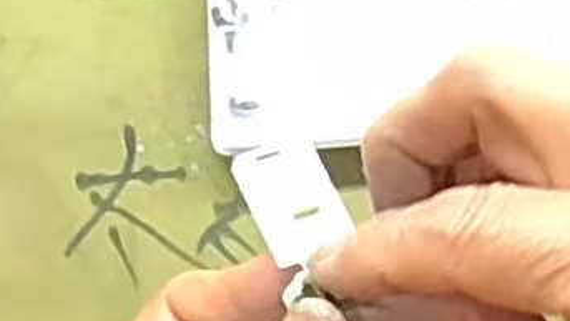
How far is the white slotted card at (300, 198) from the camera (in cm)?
23.0
